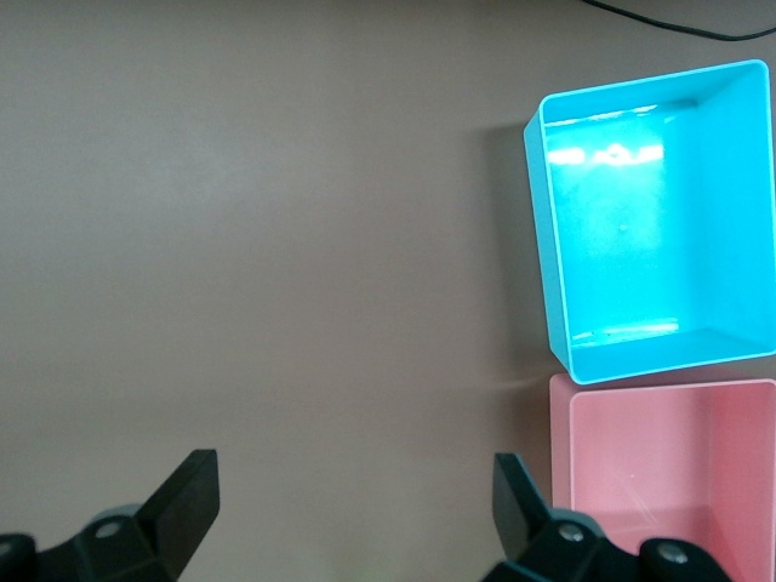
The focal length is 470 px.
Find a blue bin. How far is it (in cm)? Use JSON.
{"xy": [650, 170], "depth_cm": 59.1}
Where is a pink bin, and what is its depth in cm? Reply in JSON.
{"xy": [669, 457], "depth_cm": 63.5}
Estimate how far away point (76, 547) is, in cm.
10.1
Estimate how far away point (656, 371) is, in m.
0.516
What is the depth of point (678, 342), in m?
0.584
